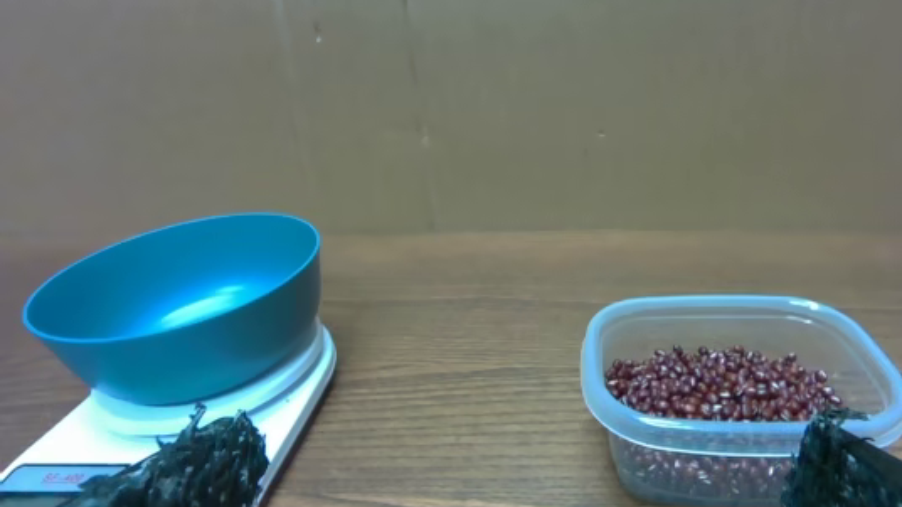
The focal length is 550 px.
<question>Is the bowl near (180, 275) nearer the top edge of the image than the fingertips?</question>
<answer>Yes.</answer>
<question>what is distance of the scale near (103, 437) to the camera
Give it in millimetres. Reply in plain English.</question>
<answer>327mm from the camera.</answer>
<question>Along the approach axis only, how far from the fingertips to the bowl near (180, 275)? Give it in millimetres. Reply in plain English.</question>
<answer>Roughly 294mm.</answer>
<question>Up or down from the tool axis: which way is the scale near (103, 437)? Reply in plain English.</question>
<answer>Move the gripper down.</answer>
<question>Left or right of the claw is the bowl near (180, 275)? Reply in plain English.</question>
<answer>Left for the bowl near (180, 275).</answer>
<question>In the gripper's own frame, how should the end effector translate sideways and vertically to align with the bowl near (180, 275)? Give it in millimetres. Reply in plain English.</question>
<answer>The gripper should go 272mm to the left and 121mm down.</answer>
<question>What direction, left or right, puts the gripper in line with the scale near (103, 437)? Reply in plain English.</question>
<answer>Left for the scale near (103, 437).</answer>
